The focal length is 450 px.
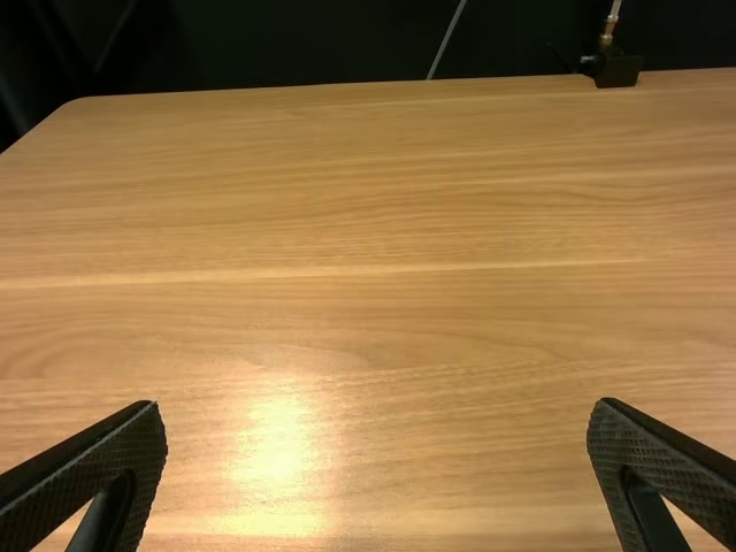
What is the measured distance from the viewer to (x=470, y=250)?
323 millimetres

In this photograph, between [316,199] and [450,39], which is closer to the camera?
[316,199]

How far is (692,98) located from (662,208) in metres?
0.24

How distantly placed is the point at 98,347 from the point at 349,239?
0.18 m

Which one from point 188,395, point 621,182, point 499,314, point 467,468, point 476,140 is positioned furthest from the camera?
point 476,140

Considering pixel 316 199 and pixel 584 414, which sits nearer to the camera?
pixel 584 414

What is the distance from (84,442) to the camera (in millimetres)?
69

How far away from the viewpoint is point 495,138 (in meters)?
0.45

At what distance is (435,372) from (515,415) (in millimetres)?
47

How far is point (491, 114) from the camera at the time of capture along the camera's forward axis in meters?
0.48

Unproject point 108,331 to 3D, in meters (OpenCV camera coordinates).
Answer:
(-0.166, 0.037, 0.282)

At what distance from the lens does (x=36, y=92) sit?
58.6 cm

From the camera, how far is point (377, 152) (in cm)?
43.4

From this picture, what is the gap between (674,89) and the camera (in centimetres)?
51.5

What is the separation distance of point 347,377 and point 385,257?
0.339 ft

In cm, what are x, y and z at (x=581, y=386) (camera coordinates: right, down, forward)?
(11.1, 6.0, 23.8)

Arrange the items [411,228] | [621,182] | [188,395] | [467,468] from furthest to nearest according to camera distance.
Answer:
[621,182], [411,228], [188,395], [467,468]

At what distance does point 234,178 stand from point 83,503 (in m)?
0.38

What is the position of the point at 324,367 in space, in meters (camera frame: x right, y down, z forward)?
(-0.027, 0.053, 0.255)

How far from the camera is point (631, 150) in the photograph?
418mm

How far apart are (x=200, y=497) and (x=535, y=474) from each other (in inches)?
6.07

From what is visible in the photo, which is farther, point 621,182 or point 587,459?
point 621,182

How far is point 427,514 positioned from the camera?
0.640 ft
